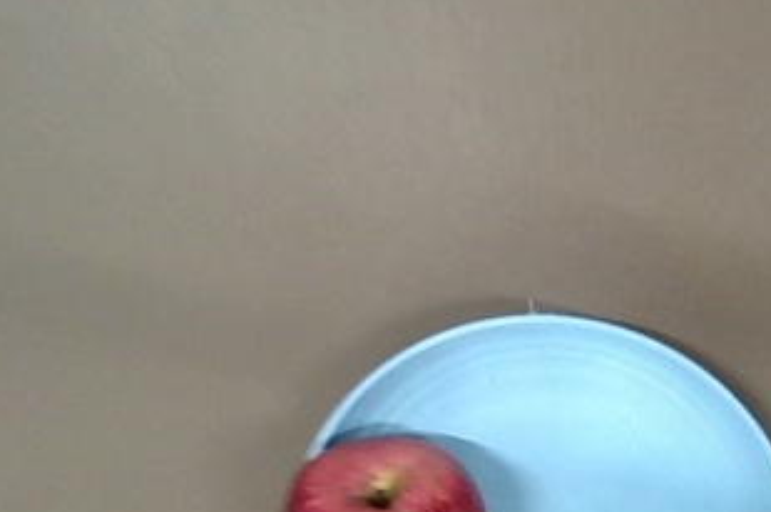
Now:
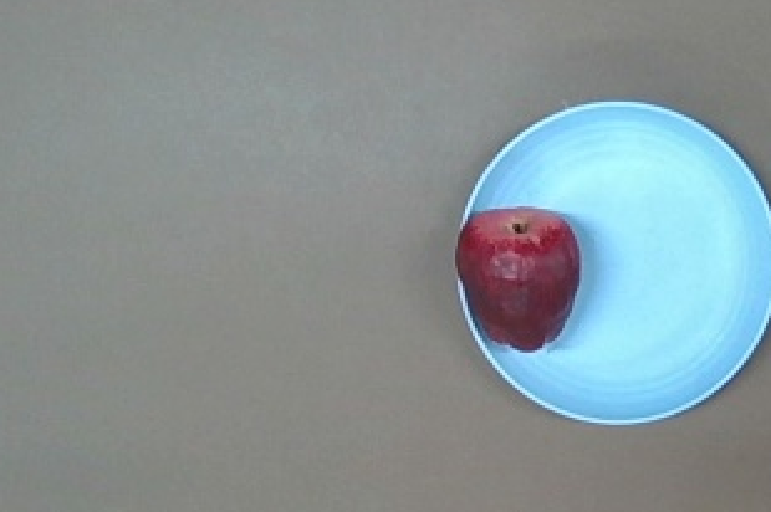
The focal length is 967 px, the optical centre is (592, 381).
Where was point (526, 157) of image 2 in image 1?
[451, 361]
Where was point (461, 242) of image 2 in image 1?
[307, 487]
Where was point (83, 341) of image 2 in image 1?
out of view
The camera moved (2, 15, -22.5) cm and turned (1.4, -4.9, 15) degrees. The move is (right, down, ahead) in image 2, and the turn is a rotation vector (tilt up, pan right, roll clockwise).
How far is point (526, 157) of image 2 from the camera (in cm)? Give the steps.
Match in image 1: (451, 361)
Lens distortion: small
Without the rotation = (451, 361) rotated by (-1.4, 4.9, -15) degrees = (536, 411)
Shift in y = 411 - 157 = 254 px
Pixels from centre = 411 - 381 = 30 px
Depth = (focal length * move down - pixels from centre * move ahead) / shift = (967 * 15 - 30 * (-22.5)) / 254 = (14505 - (-675)) / 254 = 15180 / 254 = 59.8 cm
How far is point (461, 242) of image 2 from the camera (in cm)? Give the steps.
Match in image 1: (307, 487)
Lens distortion: small
Without the rotation = (307, 487) rotated by (-1.4, 4.9, -15) degrees = (432, 567)
Shift in y = 567 - 242 = 325 px
Pixels from centre = 567 - 381 = 186 px
Depth = (focal length * move down - pixels from centre * move ahead) / shift = (967 * 15 - 186 * (-22.5)) / 325 = (14505 - (-4185)) / 325 = 18690 / 325 = 57.5 cm
